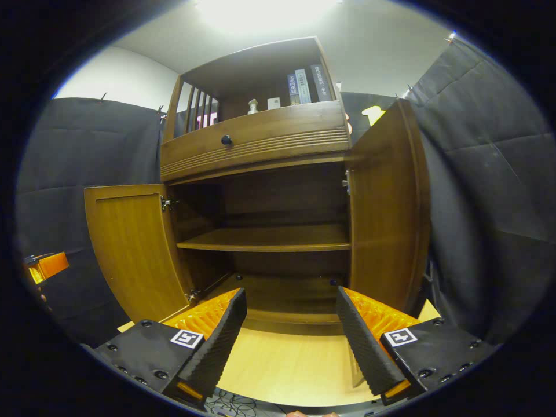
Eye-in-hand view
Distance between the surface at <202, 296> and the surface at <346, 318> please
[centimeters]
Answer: Roughly 70.3 cm
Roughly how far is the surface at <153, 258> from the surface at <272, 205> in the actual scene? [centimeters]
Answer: Roughly 53.3 cm
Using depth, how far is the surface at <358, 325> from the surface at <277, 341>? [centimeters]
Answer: Roughly 56.3 cm
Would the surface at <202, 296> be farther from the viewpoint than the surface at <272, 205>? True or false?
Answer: False
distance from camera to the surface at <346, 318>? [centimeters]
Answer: Roughly 10.0 cm
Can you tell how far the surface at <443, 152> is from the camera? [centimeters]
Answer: Roughly 64.7 cm
